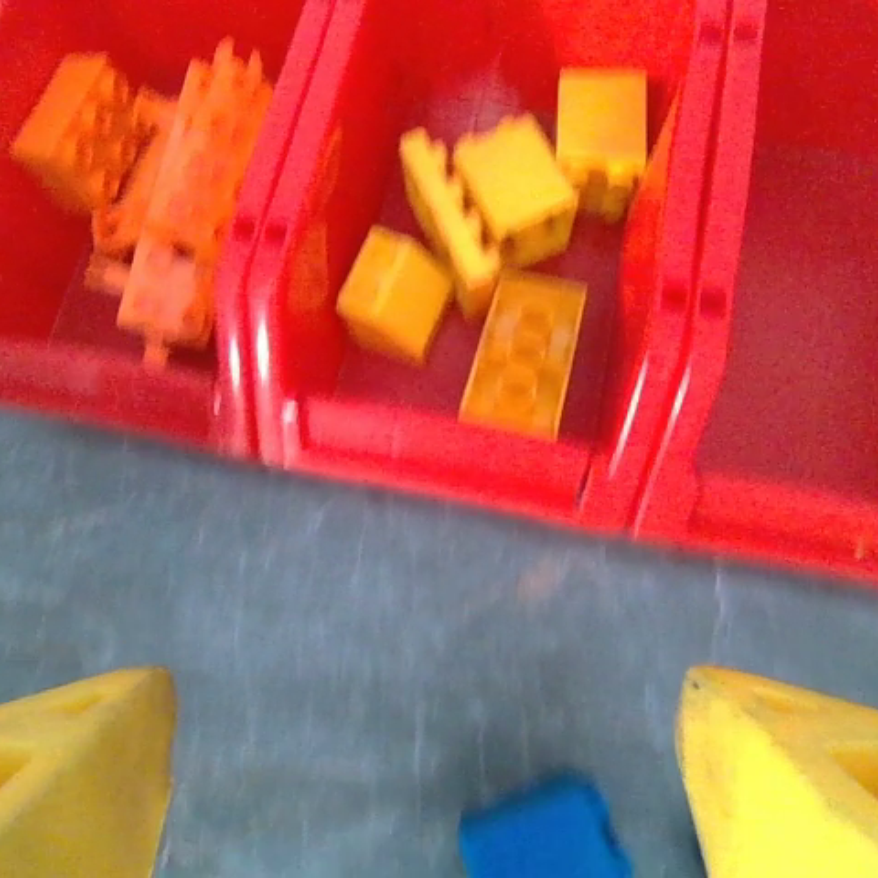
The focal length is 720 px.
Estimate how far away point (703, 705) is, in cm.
8.6
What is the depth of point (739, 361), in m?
0.262
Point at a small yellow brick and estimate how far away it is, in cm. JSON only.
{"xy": [449, 224], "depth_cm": 24.9}
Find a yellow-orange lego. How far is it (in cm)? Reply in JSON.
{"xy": [599, 101], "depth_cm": 25.9}
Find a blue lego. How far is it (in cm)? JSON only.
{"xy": [551, 831], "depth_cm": 19.9}
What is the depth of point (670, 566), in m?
0.246
